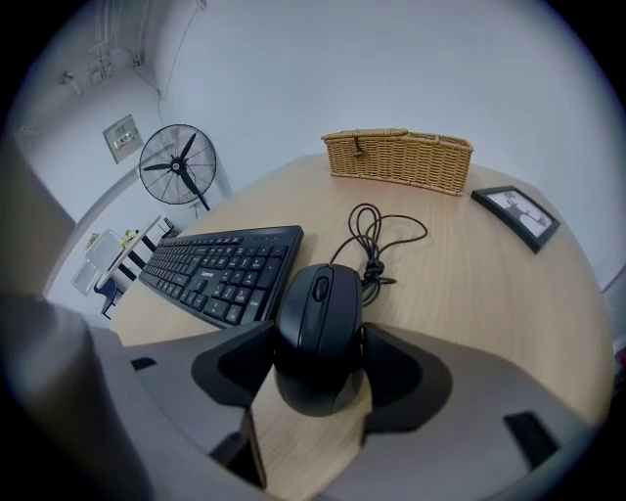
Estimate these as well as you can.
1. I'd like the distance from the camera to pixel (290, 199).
Roughly 301 millimetres.
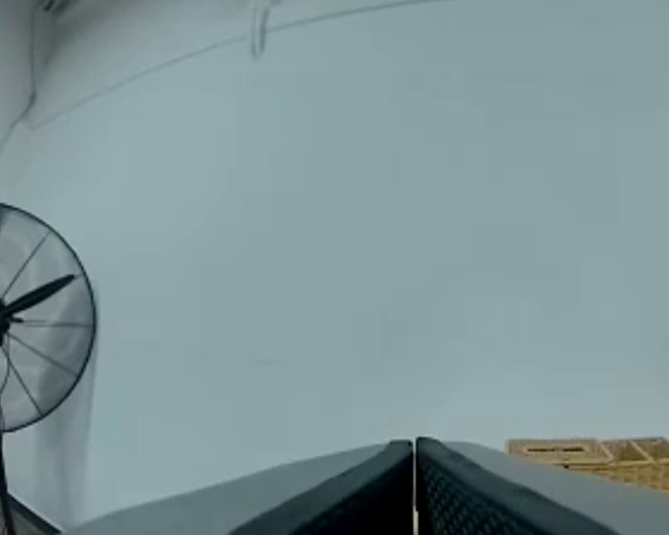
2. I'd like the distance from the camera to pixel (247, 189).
Roughly 1089 millimetres.
